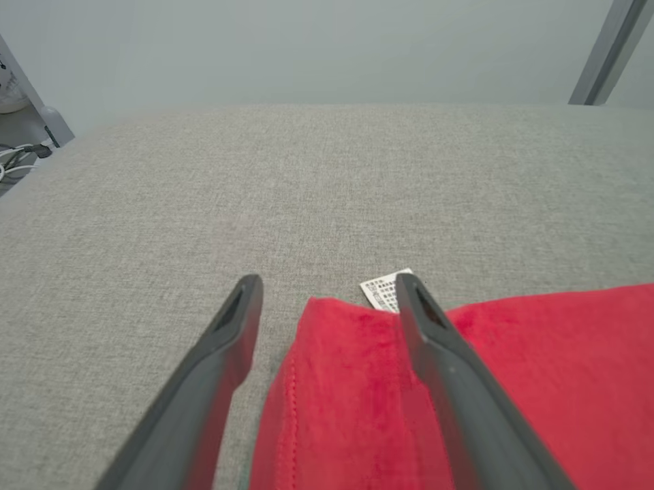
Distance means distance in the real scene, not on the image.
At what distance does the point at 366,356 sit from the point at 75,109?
75.0 centimetres

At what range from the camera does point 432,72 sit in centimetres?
50.5

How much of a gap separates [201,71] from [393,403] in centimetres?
58.1

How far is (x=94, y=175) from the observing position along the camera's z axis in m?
0.253

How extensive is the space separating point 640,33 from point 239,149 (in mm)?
601

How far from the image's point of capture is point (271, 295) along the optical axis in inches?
6.30

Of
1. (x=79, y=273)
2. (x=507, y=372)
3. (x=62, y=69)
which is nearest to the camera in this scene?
(x=507, y=372)

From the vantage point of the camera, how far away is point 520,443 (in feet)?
0.178

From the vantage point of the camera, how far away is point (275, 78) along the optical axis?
53.4cm

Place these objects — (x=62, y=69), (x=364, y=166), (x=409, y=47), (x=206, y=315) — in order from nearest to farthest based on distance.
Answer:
(x=206, y=315), (x=364, y=166), (x=409, y=47), (x=62, y=69)

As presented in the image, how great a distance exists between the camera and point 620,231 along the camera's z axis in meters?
0.166

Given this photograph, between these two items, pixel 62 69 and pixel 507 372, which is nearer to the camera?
pixel 507 372

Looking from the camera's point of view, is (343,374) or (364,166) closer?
(343,374)

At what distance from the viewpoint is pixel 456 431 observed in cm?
6.3

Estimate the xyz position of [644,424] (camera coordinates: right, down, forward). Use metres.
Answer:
(0.104, 0.059, 0.103)

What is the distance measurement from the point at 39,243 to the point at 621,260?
0.321 meters

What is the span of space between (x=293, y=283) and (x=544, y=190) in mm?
155

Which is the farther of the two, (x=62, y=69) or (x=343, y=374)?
(x=62, y=69)

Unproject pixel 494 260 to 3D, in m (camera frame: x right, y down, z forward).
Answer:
(0.082, 0.008, 0.161)

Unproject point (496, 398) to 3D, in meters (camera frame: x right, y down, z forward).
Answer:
(0.032, 0.029, 0.062)

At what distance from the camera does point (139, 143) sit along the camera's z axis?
282 mm

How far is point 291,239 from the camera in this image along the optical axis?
183mm

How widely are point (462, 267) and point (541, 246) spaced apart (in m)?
0.044
